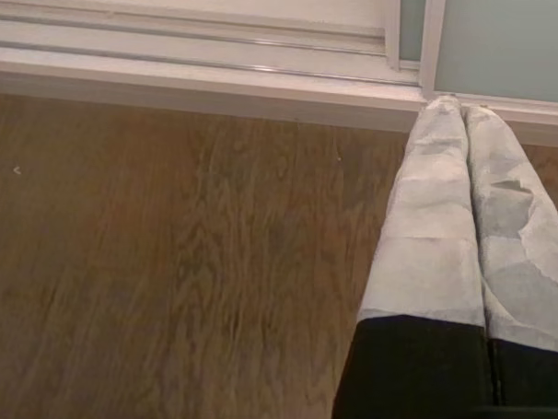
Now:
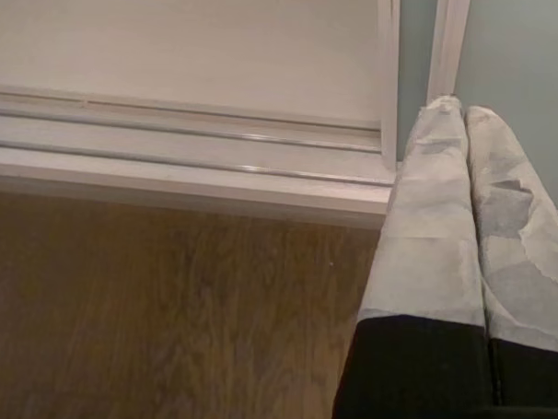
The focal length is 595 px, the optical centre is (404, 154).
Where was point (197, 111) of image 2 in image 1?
[214, 19]
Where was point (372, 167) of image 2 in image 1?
[377, 67]
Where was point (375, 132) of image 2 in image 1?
[379, 39]
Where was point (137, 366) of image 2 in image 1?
[162, 245]
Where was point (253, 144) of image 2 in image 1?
[266, 47]
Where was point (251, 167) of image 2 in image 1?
[265, 67]
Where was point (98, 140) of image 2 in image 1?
[123, 43]
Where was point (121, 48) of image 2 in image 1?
out of view
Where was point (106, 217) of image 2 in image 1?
[130, 118]
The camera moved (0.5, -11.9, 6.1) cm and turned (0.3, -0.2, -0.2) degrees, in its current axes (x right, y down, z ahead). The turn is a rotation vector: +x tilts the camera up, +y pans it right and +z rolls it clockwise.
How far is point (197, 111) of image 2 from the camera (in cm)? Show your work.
In image 1: (214, 19)
Lens distortion: small
Corrected for the turn = (214, 19) rotated by (-0.3, 0.2, 0.2) degrees = (217, 22)
Shift in y = 22 − 111 = -89 px
Pixels from centre = 22 − 154 = -132 px
Depth = (focal length × move down − pixels from centre × move ahead) / shift = (595 × (-11.9) − (-132) × 6.1) / (-89) = (-7080.5 − (-805.2)) / (-89) = -6275.3 / (-89) = 70.5 cm
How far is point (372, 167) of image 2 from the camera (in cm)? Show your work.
In image 1: (377, 67)
Lens distortion: small
Corrected for the turn = (377, 67) rotated by (-0.3, 0.2, 0.2) degrees = (379, 70)
Shift in y = 70 − 167 = -97 px
Pixels from centre = 70 − 154 = -84 px
Depth = (focal length × move down − pixels from centre × move ahead) / shift = (595 × (-11.9) − (-84) × 6.1) / (-97) = (-7080.5 − (-512.4)) / (-97) = -6568.1 / (-97) = 67.7 cm
